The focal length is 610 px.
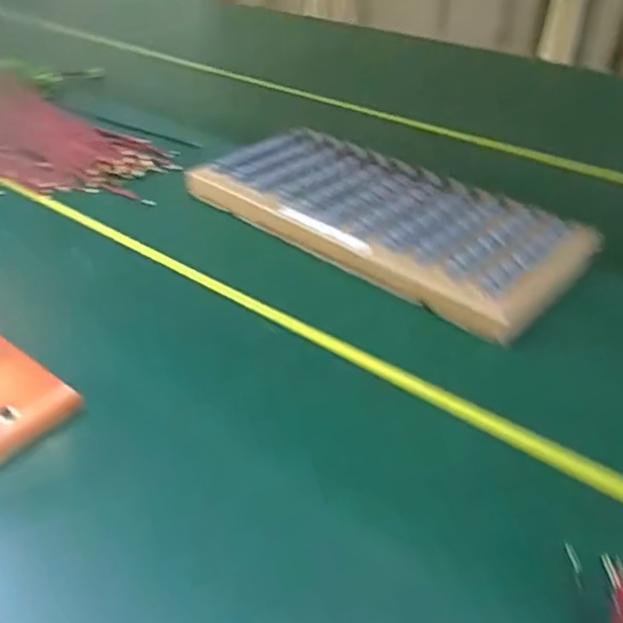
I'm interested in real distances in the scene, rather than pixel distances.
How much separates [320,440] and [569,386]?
242 millimetres

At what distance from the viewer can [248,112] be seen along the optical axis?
104.6cm

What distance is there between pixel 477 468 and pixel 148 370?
236mm

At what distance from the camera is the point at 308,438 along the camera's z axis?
0.39 m

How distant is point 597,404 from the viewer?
495 millimetres

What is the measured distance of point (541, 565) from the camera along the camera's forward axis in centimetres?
30.4

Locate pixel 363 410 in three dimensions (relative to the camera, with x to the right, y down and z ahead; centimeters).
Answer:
(3.4, 6.4, 39.7)

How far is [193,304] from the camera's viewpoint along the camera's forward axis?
486 millimetres

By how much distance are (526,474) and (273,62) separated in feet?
3.86

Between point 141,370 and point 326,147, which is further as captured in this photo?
point 326,147

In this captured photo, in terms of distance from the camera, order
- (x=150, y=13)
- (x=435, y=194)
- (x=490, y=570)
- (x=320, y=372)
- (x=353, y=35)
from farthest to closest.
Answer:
(x=150, y=13), (x=353, y=35), (x=435, y=194), (x=320, y=372), (x=490, y=570)

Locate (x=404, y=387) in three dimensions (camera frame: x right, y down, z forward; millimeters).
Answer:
(63, 52, 414)

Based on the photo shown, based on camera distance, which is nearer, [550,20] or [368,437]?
[368,437]

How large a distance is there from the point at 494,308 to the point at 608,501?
0.522 feet

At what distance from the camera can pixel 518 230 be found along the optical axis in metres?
0.53

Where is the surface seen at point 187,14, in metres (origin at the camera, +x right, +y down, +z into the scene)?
(-0.302, -0.721, 1.484)

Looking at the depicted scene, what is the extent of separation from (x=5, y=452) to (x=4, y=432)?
1.3cm

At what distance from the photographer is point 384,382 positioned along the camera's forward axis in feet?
1.37

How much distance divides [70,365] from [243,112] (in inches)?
28.13

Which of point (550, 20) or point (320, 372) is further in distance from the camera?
point (550, 20)

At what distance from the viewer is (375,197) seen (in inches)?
22.89

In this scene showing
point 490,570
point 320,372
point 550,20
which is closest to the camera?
point 490,570

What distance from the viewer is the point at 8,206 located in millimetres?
625
